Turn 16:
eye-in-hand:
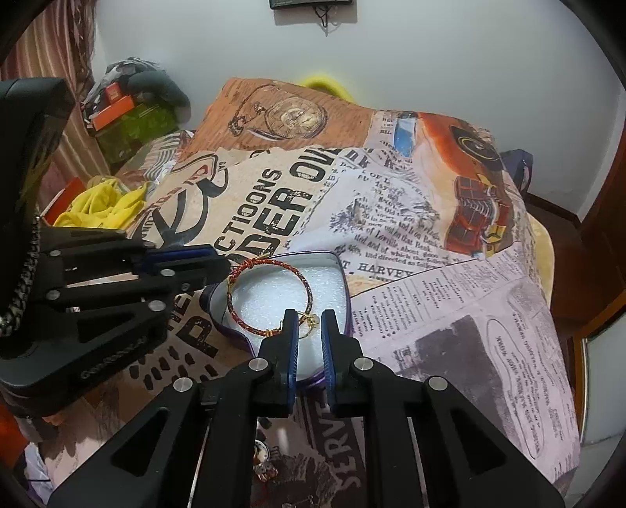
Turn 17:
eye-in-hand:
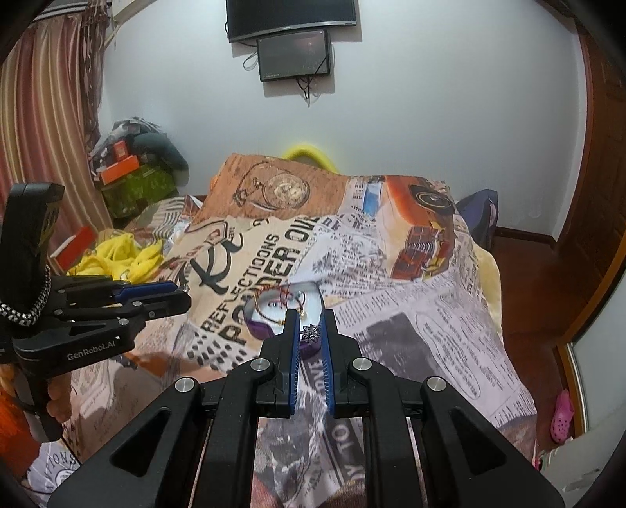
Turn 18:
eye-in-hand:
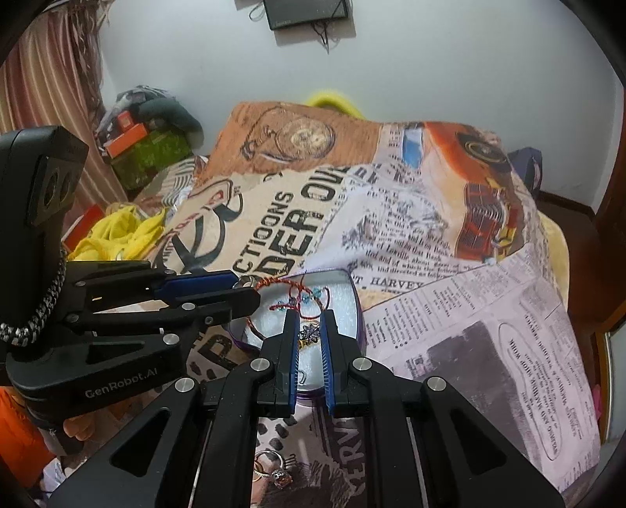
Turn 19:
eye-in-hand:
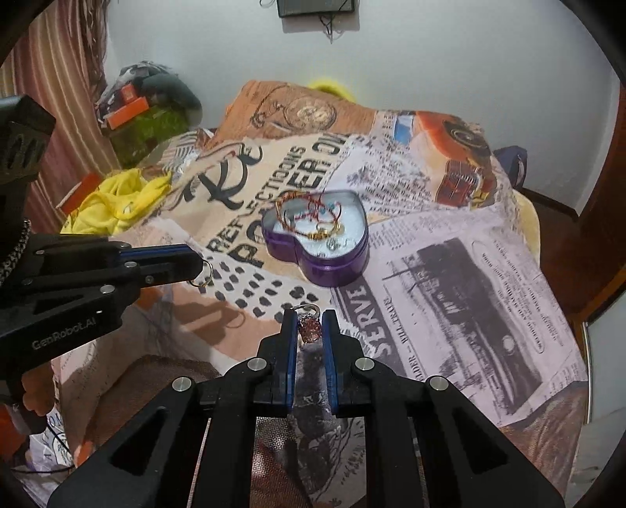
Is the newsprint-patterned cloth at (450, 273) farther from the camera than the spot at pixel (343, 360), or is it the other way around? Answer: the newsprint-patterned cloth at (450, 273)
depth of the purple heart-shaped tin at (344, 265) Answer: 18.8 cm
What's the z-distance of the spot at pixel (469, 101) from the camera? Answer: 89.5 cm
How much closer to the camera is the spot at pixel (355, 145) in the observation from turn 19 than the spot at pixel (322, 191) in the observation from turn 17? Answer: 33.8 cm
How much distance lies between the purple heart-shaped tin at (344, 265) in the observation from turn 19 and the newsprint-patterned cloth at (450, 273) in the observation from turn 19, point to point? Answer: 10.0 cm
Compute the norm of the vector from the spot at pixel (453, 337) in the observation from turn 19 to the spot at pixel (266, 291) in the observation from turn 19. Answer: 15.5 cm
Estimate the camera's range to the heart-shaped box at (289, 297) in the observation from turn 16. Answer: 16.6 cm
